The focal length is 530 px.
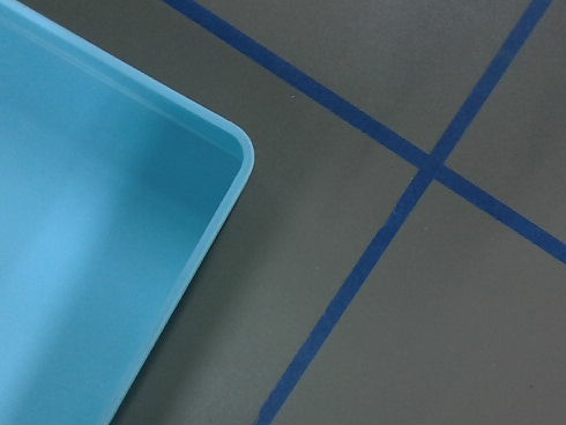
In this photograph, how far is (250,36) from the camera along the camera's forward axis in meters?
0.322

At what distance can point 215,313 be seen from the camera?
325 millimetres

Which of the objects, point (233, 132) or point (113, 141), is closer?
point (233, 132)

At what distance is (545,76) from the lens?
0.319 meters

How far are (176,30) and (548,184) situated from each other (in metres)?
0.243

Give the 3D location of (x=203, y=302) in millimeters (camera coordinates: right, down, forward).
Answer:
(-48, 55, 325)

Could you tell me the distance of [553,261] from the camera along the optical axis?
1.053ft

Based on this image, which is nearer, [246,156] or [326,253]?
[246,156]

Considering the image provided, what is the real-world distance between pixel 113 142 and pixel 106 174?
0.020 metres

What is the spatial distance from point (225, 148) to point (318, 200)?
0.064 metres

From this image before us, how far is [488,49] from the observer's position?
0.319 metres

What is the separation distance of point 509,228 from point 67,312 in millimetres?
273

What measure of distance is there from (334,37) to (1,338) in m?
0.271

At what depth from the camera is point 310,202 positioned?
323 mm

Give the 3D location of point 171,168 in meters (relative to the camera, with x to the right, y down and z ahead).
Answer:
(-0.067, -0.027, 0.322)

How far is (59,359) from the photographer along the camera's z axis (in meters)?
0.324

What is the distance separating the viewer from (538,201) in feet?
1.052

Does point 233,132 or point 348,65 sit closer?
point 233,132

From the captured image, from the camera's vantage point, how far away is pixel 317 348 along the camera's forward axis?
1.066 feet

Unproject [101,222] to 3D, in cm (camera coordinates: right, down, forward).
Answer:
(-10.9, 0.6, 32.3)

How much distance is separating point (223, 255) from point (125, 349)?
0.082 meters
